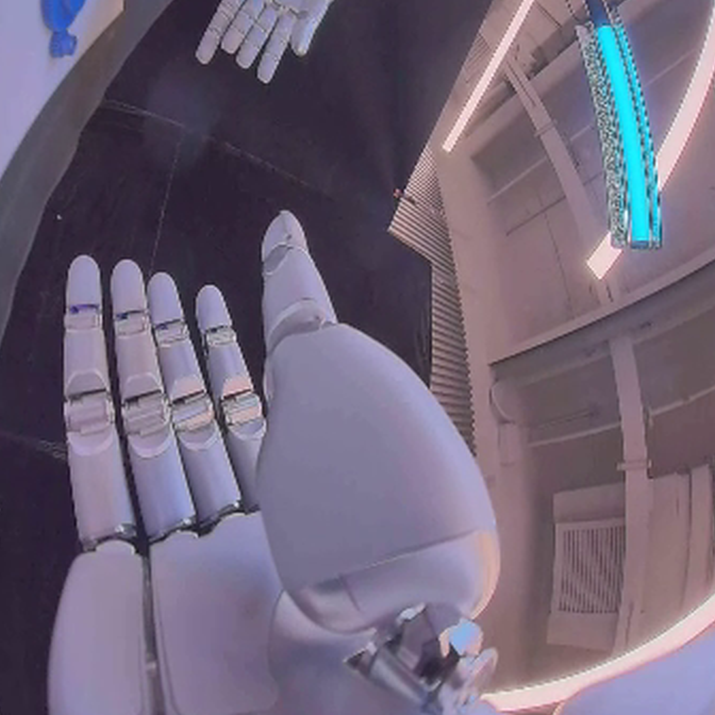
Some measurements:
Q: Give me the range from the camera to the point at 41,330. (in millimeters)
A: 410 millimeters
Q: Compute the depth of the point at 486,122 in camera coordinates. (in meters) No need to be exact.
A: 2.21 meters
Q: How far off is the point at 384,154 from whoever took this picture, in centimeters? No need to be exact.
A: 104 centimeters
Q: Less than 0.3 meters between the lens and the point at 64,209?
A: no
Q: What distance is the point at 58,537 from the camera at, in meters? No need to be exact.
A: 0.35 meters
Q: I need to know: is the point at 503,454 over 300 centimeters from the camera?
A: no
